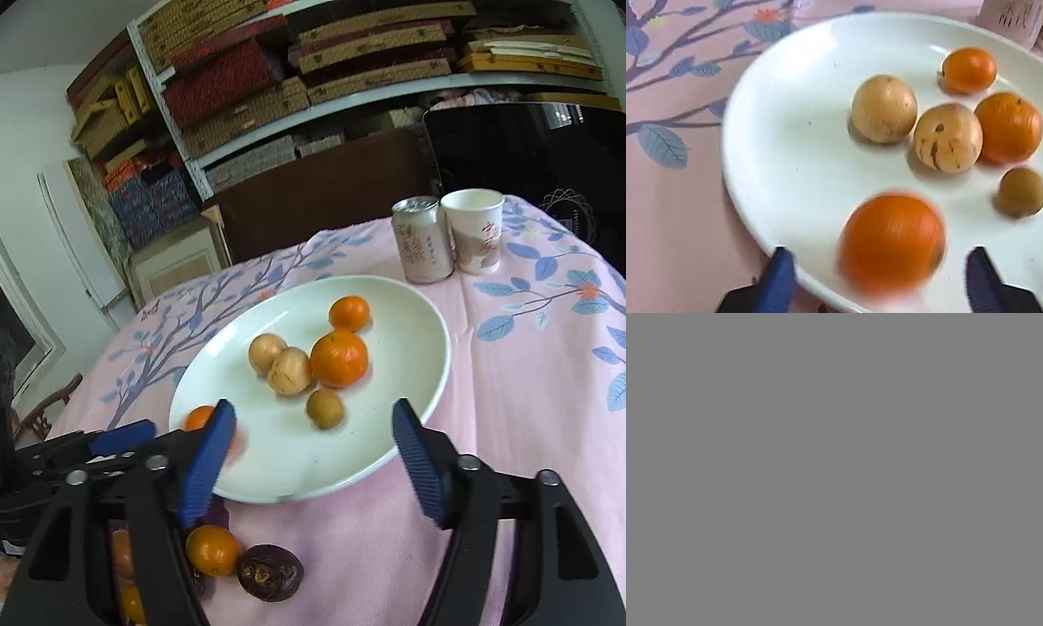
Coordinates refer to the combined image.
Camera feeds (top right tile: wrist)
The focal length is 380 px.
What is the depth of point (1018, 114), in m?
0.217
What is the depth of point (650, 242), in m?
0.170
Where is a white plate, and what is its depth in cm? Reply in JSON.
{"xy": [773, 150], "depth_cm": 21.0}
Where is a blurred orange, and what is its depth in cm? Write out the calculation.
Pixel: (892, 243)
Opposite edges: (841, 237), (942, 257)
Size in pixels = √((942 - 841)² + (257 - 237)²) = 103 px
Actual size ≈ 4.2 cm
Depth = focal length × actual size / size in pixels = 380 × 4.2 / 103 = 15.5 cm
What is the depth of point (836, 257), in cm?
17.3
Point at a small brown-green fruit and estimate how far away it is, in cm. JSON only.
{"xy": [1020, 190], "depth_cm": 20.1}
